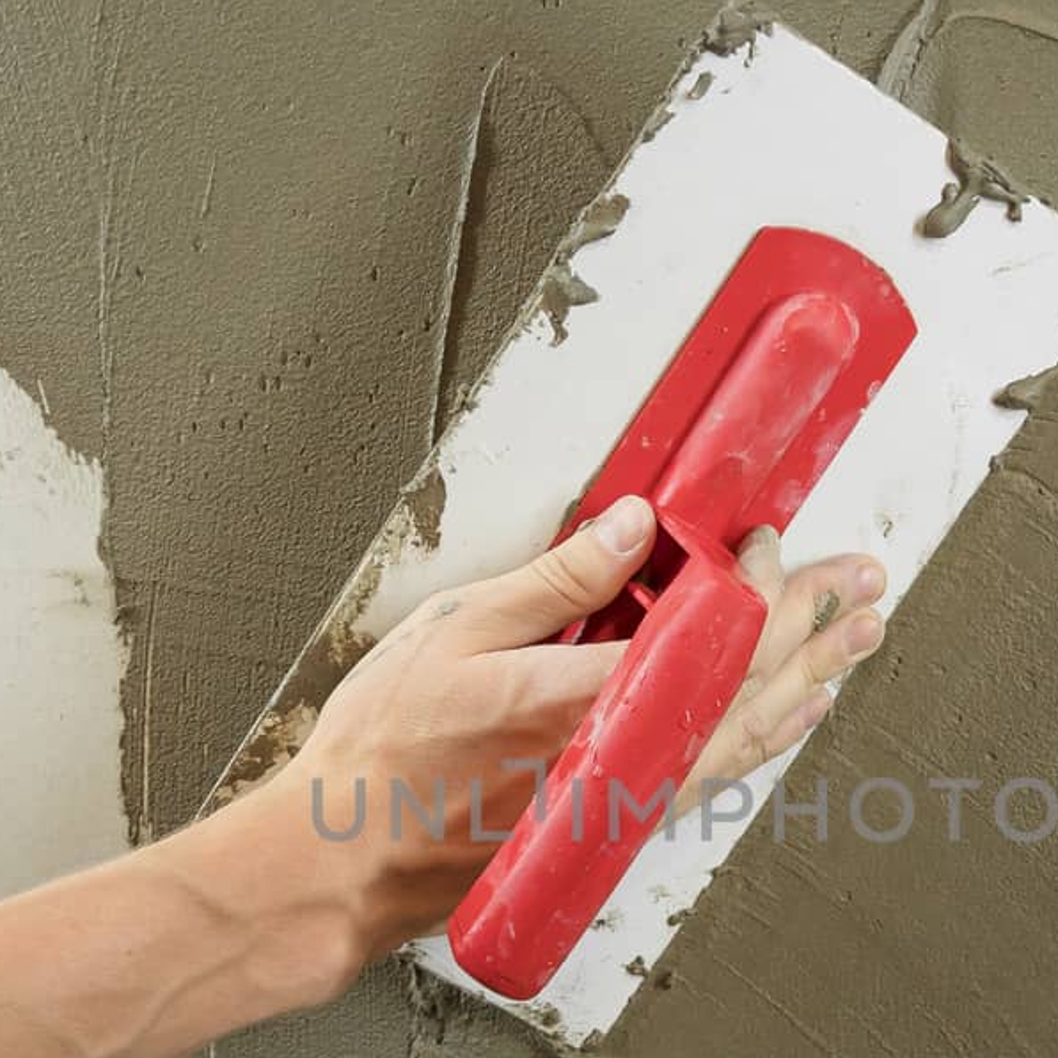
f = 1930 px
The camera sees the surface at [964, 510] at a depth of 22.6 inches.
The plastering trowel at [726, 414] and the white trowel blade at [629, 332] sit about 1.5 inches from each other.
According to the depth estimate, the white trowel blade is 21.4 inches from the camera.
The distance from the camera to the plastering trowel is 21.0 inches.
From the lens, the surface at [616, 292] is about 21.3 inches away.
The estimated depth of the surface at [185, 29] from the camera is 22.3 inches.
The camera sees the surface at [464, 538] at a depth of 21.7 inches.
